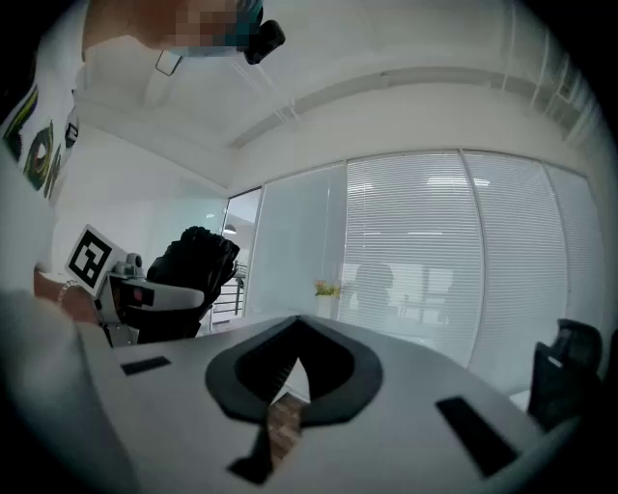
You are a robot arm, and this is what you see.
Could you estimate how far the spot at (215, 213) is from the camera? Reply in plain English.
The z-distance from the camera to the spot at (215, 213) is 205.0 centimetres.
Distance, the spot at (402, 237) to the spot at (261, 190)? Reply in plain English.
The spot at (402, 237) and the spot at (261, 190) are 168.5 centimetres apart.
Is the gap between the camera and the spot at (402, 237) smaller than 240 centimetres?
yes
